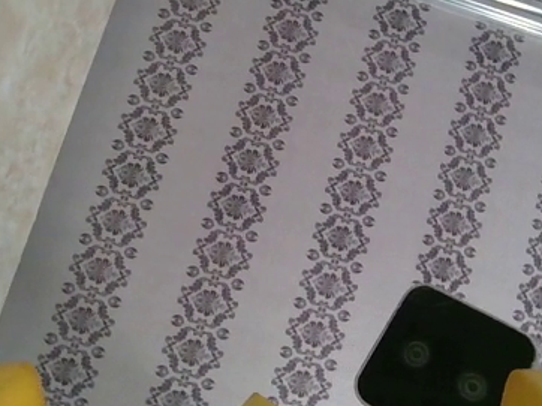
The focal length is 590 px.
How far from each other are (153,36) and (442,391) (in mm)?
655

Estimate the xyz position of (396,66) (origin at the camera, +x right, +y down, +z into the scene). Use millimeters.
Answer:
(163, -178, 765)

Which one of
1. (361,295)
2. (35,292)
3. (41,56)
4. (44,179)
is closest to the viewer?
(41,56)

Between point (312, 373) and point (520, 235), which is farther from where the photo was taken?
point (520, 235)

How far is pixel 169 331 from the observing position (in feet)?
2.28

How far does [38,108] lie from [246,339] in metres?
0.35

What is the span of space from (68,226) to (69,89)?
0.17 metres

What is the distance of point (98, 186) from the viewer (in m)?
0.71

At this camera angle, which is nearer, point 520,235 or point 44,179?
point 44,179

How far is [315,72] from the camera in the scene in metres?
0.75

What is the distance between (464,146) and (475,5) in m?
0.19

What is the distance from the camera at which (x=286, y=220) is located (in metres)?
0.73

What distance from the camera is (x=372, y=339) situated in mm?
721

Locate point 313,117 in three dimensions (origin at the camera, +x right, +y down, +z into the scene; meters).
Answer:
(0.054, -0.109, 0.746)

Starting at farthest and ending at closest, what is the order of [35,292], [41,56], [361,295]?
[361,295] → [35,292] → [41,56]

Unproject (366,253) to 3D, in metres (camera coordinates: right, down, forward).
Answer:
(0.117, 0.062, 0.733)

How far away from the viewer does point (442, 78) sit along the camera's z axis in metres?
0.77

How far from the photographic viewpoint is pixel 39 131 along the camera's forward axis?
0.56 m

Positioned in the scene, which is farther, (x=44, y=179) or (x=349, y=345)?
(x=349, y=345)

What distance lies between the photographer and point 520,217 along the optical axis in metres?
0.76

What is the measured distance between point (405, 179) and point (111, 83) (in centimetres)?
38.7

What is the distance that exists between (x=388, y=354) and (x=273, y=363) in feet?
1.78

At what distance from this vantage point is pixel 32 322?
676 millimetres
